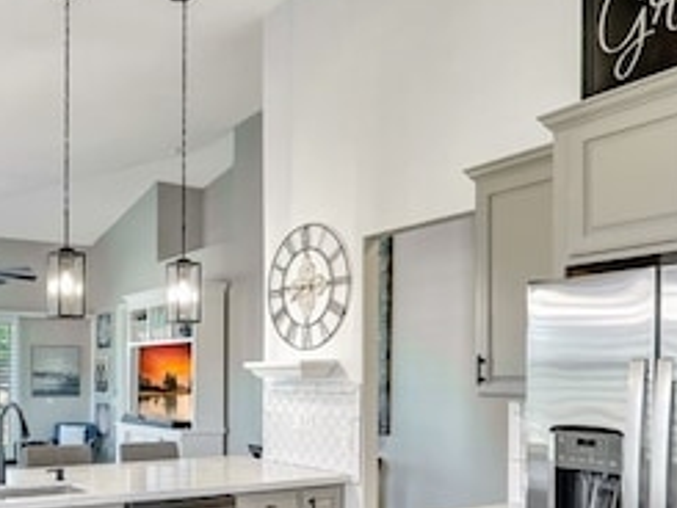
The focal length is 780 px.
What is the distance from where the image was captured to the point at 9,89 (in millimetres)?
4959

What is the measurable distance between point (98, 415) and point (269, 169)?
20.7 feet

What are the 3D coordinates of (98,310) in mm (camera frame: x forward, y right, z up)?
(9896, -3201, -735)

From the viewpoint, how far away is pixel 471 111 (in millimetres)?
3728

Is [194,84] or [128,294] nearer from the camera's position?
[194,84]

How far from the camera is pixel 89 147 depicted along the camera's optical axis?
21.9 feet

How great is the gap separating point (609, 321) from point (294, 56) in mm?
3019

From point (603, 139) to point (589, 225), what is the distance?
0.82 feet

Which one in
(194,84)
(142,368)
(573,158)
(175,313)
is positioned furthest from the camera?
(142,368)

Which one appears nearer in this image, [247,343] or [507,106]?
[507,106]

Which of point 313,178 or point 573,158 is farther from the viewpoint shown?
point 313,178

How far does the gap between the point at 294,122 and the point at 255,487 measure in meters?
2.19

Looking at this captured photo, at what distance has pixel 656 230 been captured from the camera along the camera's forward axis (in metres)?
2.43

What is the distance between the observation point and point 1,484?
10.9 ft

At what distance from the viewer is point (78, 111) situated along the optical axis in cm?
567

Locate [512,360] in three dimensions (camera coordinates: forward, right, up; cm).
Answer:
(305, 61, -41)

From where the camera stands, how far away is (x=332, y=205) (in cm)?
448

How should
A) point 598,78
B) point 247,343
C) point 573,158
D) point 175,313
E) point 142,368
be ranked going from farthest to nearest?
point 142,368, point 247,343, point 175,313, point 598,78, point 573,158

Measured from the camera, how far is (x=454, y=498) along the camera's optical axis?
5670mm

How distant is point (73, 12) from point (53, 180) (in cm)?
409

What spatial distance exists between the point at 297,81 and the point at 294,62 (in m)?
0.13

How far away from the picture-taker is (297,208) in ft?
15.5

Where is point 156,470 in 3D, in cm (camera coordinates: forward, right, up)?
(403, -100, -119)
